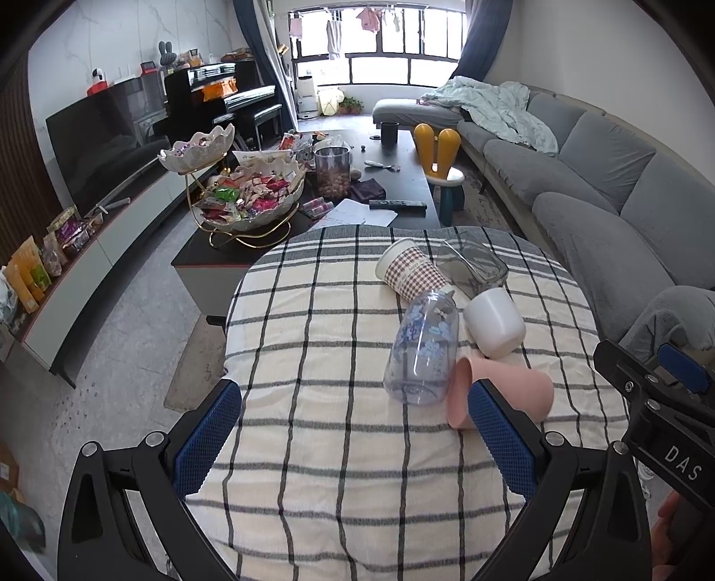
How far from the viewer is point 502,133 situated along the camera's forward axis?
4.491 feet

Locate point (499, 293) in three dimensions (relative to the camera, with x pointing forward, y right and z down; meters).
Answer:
(0.301, 0.176, -0.012)

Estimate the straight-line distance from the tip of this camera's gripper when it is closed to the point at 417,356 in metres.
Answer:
0.13

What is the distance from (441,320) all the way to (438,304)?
26mm

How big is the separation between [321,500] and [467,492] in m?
0.15

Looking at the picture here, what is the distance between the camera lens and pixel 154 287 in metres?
1.16

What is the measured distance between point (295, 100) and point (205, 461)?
491.4 centimetres

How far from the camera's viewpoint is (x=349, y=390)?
0.978ft

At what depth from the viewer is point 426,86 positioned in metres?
3.37

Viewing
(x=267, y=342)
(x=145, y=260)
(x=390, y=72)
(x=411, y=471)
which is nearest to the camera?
(x=411, y=471)

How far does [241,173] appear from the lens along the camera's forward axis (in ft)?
2.25

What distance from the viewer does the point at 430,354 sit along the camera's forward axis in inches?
9.76

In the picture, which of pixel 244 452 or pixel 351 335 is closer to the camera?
pixel 244 452

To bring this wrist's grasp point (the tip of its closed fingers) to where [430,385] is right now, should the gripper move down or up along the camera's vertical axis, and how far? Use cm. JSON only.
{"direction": "down", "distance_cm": 4.1}

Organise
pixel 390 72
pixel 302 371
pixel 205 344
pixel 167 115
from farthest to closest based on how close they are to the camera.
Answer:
pixel 390 72, pixel 167 115, pixel 205 344, pixel 302 371

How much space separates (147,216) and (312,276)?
153.7 centimetres

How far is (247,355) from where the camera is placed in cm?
32.8

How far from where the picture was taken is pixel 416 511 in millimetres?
205

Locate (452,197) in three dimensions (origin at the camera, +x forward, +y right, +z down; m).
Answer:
(1.293, 0.511, -0.554)

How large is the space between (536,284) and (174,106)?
8.769 feet

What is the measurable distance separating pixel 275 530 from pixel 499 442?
0.24m

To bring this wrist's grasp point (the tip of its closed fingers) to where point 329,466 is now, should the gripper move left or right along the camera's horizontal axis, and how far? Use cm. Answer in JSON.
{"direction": "left", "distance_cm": 2.6}

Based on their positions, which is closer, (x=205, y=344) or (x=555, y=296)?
(x=555, y=296)

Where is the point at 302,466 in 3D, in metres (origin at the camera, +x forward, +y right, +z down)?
(0.241, -0.053, 0.166)

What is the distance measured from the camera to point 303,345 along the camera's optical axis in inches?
13.30

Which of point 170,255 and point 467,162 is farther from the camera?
point 467,162

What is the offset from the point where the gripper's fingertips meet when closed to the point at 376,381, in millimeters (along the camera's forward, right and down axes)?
(175, 25, 54)
